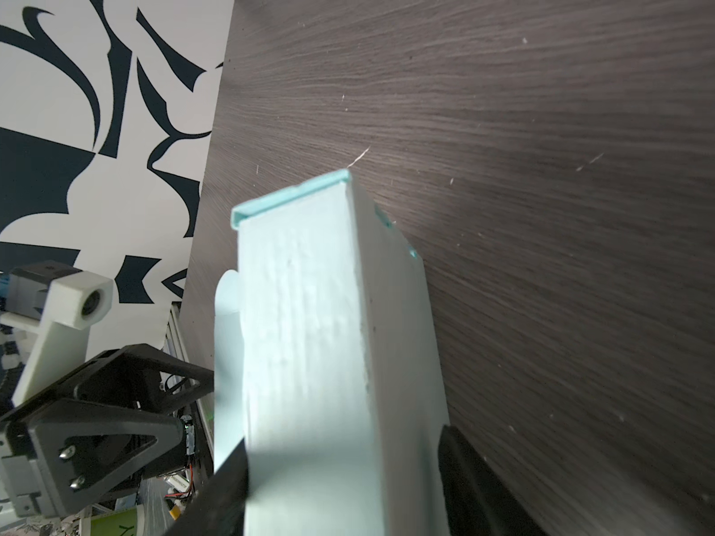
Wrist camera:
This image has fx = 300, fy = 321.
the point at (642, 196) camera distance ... 103mm
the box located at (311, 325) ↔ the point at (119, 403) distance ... 266mm
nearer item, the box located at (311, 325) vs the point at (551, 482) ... The box located at (311, 325)
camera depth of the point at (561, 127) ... 123mm
